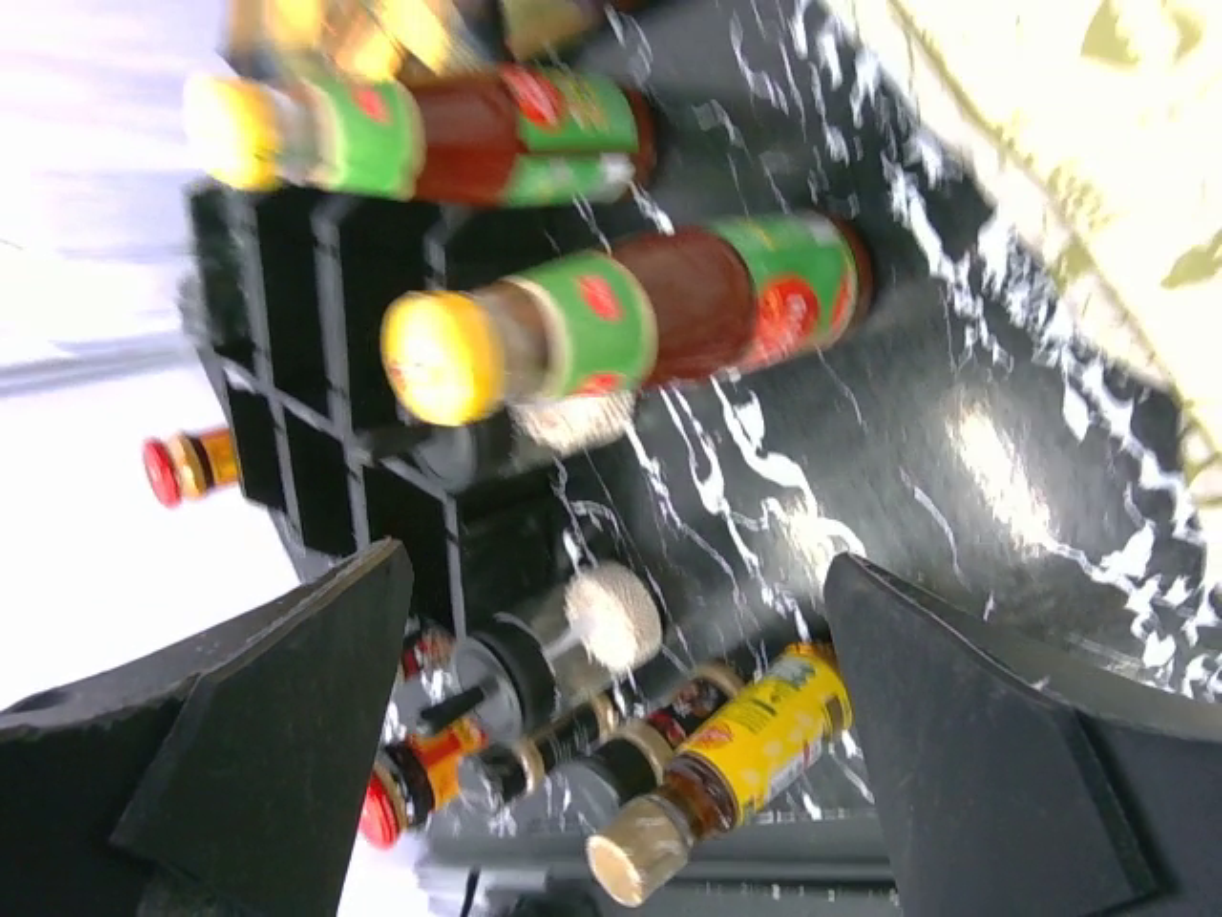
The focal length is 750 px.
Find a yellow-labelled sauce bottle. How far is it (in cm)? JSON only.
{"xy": [766, 736], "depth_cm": 30.7}
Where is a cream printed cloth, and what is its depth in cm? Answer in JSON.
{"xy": [1079, 106], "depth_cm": 19.8}
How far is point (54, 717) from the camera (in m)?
0.064
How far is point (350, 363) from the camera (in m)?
0.467
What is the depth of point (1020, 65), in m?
0.205
